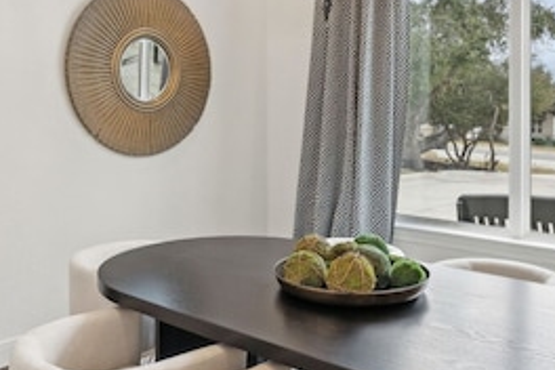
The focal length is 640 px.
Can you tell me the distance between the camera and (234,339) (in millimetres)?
1663

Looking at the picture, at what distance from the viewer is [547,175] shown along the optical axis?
3.36 meters

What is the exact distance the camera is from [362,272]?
5.89ft

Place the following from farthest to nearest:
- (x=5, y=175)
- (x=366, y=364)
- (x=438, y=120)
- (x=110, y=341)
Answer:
1. (x=438, y=120)
2. (x=5, y=175)
3. (x=110, y=341)
4. (x=366, y=364)

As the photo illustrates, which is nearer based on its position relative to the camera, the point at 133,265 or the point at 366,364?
the point at 366,364

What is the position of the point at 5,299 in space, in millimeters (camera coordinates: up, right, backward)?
(-557, -1345, -3232)

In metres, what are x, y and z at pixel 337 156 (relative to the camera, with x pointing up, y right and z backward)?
(0.18, 0.37, -3.89)

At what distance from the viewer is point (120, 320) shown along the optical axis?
2013 millimetres

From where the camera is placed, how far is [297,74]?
430 centimetres

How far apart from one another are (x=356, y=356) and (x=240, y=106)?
9.85 ft

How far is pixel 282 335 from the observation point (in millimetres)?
1622

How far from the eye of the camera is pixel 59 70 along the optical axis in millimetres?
3312

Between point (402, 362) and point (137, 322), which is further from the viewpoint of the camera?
point (137, 322)

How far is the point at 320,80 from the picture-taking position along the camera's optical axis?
13.0ft

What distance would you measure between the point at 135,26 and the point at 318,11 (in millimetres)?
1160

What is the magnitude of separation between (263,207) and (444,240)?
4.50 ft

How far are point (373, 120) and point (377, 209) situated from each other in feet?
1.68

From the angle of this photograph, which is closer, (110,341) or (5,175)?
(110,341)

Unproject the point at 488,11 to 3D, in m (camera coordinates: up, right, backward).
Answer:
(0.97, 1.17, -3.47)

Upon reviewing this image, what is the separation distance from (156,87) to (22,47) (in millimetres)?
851

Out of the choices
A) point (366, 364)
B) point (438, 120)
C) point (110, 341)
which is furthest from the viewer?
point (438, 120)

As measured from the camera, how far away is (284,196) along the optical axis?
4465 mm

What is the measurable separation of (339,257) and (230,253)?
0.66m
